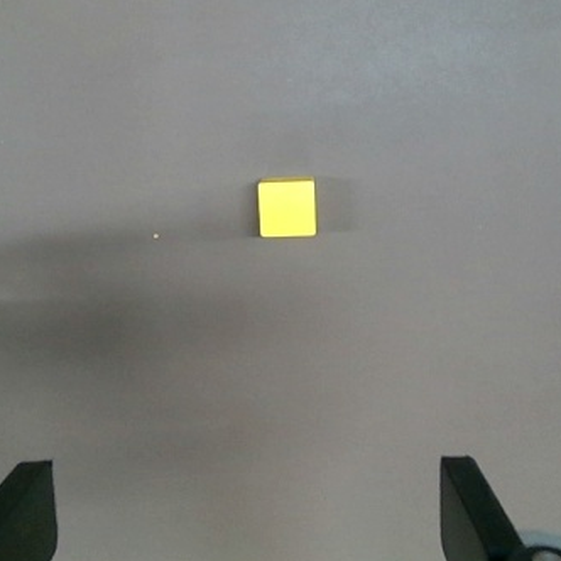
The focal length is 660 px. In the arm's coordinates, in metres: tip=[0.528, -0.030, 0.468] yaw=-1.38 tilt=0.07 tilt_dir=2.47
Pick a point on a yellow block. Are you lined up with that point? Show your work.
Yellow block: at (284, 200)
Where the gripper would land: (298, 224)
Gap right in the image: about -0.012 m
Gap up in the image: about 0.022 m
Image right, in the arm's axes = (cos(yaw), sin(yaw)) = (cos(-1.38), sin(-1.38)) = (0.190, -0.982)
Image up, in the arm's axes = (-sin(yaw), cos(yaw)) = (0.982, 0.190)
Move = gap right * image right + gap up * image up = -0.012 * (0.190, -0.982) + 0.022 * (0.982, 0.190) = (0.019, 0.016) m
Target = tip + move = (0.528, -0.030) + (0.019, 0.016) = (0.547, -0.014) m
Length of the move = sqrt(0.019^2 + 0.016^2) = 0.025 m
Lined up (within 0.02 m)? 0.025 >= 0.02, so no
